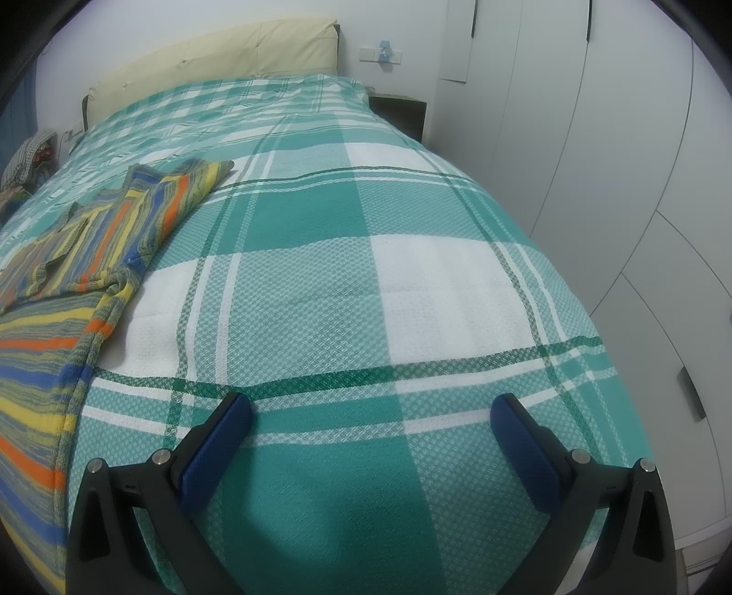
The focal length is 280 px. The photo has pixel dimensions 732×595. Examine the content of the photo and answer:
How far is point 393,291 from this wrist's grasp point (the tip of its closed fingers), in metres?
0.049

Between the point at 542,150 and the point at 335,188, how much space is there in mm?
931

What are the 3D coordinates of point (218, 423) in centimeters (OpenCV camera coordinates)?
(-4.9, 3.5, 7.8)

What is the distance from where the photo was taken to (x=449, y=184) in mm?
213

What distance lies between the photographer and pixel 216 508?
7.2 cm

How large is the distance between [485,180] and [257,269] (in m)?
1.243

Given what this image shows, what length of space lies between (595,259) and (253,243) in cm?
84.4

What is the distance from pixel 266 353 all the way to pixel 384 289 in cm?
6.0

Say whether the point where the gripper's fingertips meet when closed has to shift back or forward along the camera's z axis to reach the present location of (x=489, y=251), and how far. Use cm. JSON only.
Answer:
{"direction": "forward", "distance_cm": 2.9}

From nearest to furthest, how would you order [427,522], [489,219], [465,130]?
[427,522], [489,219], [465,130]

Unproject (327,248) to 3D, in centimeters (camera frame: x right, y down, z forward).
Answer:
(-2.2, -3.6, 14.6)

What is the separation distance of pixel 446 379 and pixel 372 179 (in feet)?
0.541

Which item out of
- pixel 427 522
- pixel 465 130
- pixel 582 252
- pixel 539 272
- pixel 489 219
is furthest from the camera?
pixel 465 130

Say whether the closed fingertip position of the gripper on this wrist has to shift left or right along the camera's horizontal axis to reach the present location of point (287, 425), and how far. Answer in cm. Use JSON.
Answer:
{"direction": "left", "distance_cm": 3.0}

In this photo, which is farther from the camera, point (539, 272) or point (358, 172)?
point (358, 172)

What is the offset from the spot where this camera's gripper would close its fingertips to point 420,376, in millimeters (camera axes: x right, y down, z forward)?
(19, -13, -23)

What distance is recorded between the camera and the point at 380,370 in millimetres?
106

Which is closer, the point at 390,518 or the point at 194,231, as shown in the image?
the point at 390,518

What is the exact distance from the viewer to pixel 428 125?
1461mm

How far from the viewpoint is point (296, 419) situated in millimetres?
94

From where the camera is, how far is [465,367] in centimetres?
11.0

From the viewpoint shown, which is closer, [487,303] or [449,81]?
[487,303]

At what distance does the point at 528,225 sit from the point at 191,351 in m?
1.061

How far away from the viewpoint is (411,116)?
45.33 inches

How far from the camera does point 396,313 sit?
123 mm

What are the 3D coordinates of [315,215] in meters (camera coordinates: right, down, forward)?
(-0.033, -0.063, 0.166)

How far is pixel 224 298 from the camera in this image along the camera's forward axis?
0.125 meters
